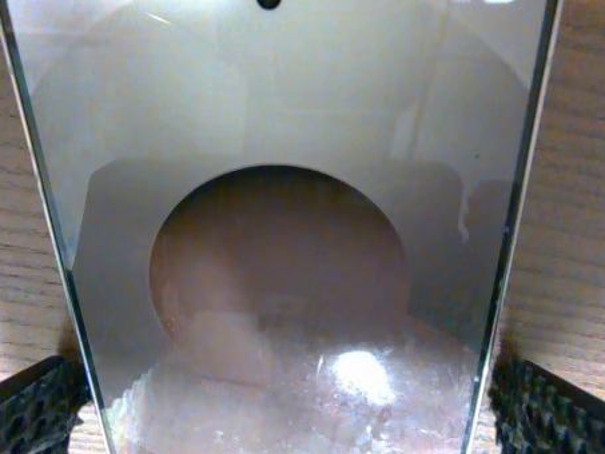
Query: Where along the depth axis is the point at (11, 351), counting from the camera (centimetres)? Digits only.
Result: 9.1
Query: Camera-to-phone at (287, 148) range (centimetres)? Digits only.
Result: 6.8
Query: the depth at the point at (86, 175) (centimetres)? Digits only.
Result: 6.9
